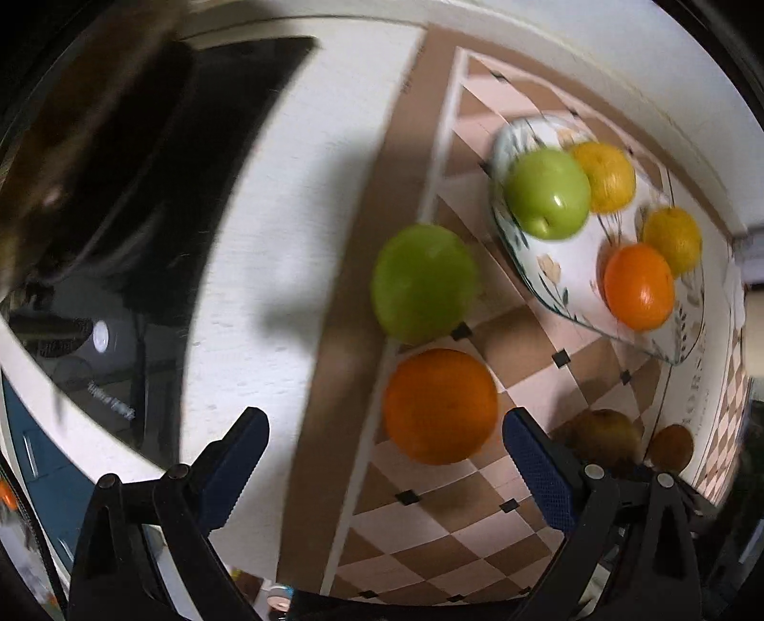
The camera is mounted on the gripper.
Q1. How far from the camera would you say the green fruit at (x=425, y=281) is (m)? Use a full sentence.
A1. The camera sees the green fruit at (x=425, y=281) at a depth of 0.130 m.

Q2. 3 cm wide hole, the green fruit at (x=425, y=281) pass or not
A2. No

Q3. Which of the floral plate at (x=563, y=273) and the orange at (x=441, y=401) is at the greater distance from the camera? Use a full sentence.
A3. Of the floral plate at (x=563, y=273) and the orange at (x=441, y=401), the camera is farther from the floral plate.

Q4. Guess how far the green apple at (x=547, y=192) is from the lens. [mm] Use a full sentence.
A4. From the lens, the green apple at (x=547, y=192) is about 126 mm away.

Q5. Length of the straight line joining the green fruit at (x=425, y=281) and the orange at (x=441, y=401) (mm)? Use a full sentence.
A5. The actual distance between the green fruit at (x=425, y=281) and the orange at (x=441, y=401) is close to 56 mm.

